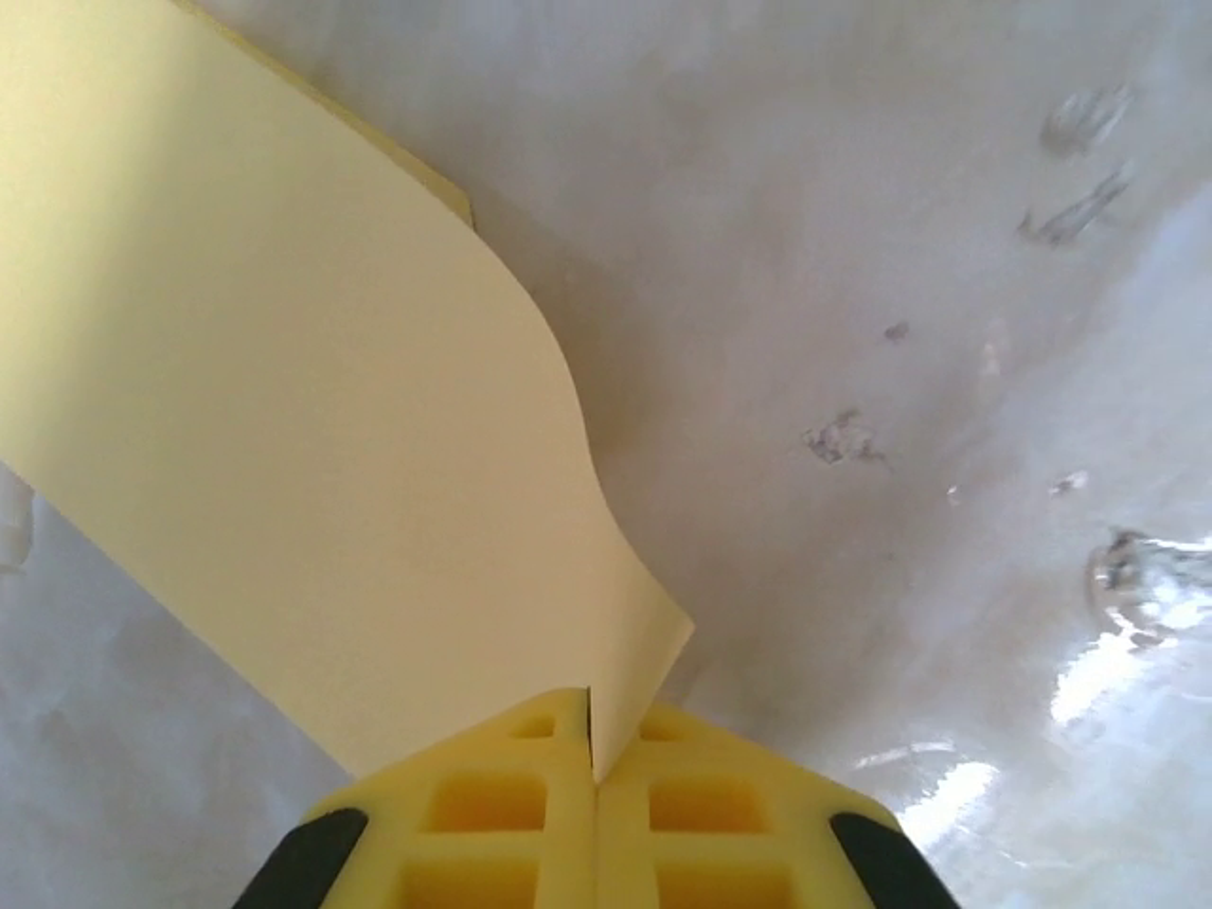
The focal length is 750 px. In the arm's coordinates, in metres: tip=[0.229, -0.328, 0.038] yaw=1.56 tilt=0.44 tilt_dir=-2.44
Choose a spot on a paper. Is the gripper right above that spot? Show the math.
Paper: pixel (279, 383)
Going straight down, the gripper lands at: (646, 660)
Offset right in the picture: about -0.062 m
Offset up in the picture: about 0.042 m
Picture right, in the arm's axes = (cos(yaw), sin(yaw)) = (cos(1.56), sin(1.56)) = (0.011, 1.000)
Picture up, in the arm's axes = (-sin(yaw), cos(yaw)) = (-1.000, 0.011)
Move = offset right * picture right + offset up * picture up = -0.062 * (0.011, 1.000) + 0.042 * (-1.000, 0.011) = (-0.043, -0.062) m
Target = tip + move = (0.229, -0.328) + (-0.043, -0.062) = (0.186, -0.390) m
Length of the move = sqrt((-0.043)^2 + (-0.062)^2) = 0.075 m
Lined up (within 0.02 m)? 0.075 >= 0.02, so no
